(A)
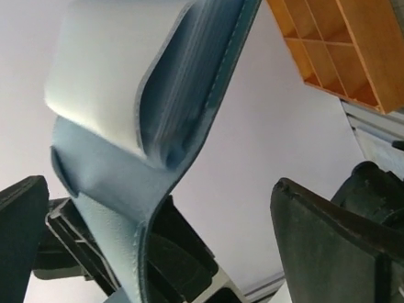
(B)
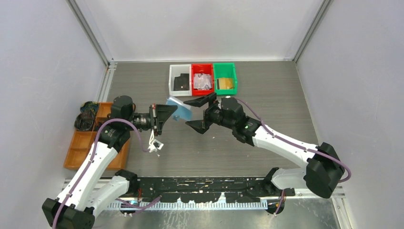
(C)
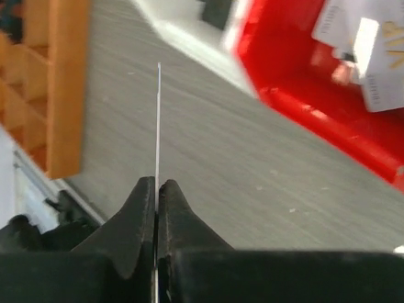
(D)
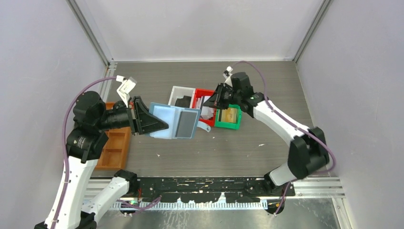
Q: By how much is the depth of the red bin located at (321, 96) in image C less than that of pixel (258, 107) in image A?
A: 46.3 centimetres
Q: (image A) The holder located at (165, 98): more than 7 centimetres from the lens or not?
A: yep
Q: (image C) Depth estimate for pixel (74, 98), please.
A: 52.6 centimetres
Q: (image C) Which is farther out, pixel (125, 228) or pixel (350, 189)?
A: pixel (350, 189)
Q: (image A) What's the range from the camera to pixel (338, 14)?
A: 50.7 centimetres
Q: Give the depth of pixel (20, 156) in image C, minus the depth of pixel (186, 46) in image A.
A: 63.8 centimetres
